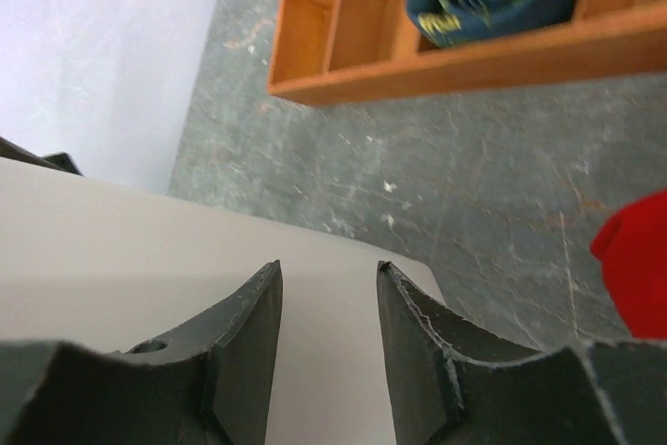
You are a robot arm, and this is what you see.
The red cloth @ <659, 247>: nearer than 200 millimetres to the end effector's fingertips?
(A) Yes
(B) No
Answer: A
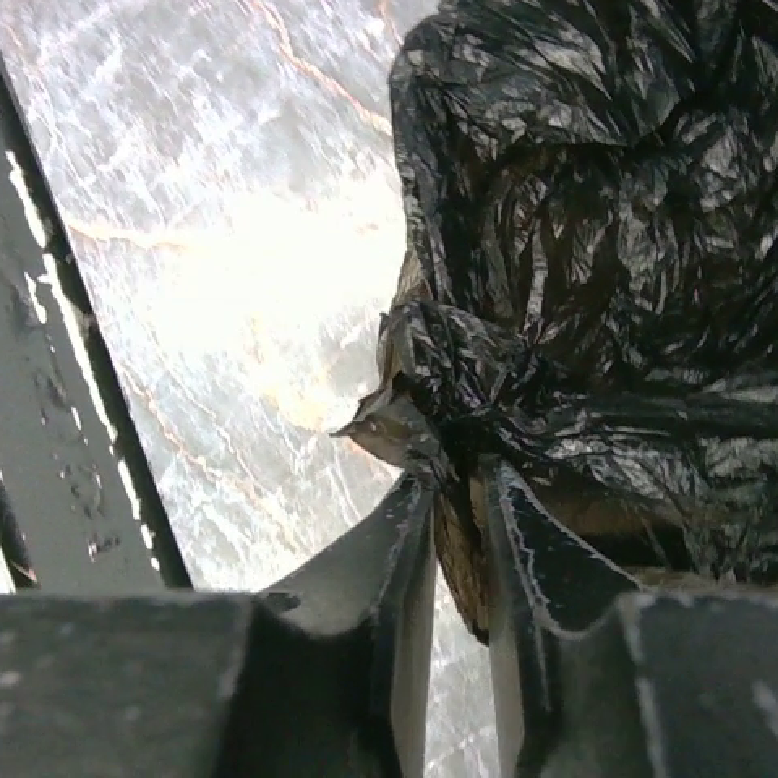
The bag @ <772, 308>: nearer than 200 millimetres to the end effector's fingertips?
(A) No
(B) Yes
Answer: B
